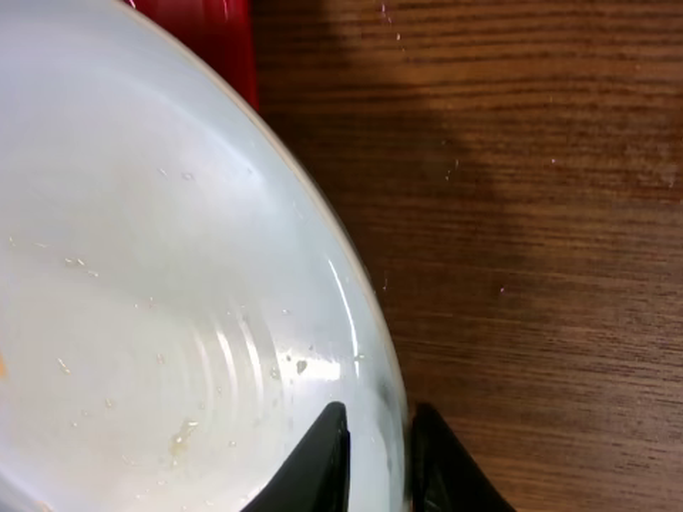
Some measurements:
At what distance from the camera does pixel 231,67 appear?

~4.2 inches

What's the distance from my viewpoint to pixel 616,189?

~4.0 inches

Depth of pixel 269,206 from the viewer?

~4.1 inches

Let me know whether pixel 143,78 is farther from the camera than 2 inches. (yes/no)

yes

